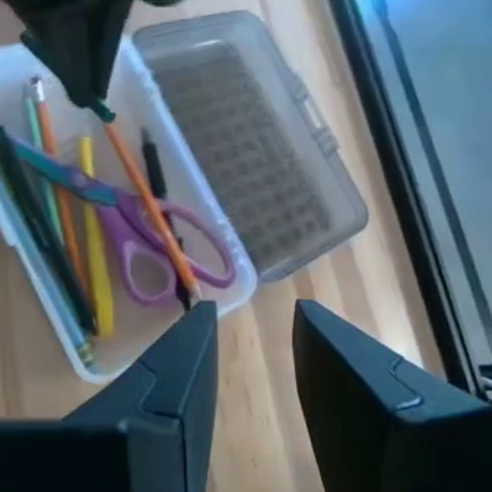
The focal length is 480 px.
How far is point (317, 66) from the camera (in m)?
0.47
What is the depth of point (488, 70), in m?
2.32
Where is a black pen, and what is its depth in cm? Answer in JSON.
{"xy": [151, 155], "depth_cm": 34.8}
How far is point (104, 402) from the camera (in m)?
0.06
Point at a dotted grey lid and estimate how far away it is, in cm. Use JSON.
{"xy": [257, 135], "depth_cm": 40.8}
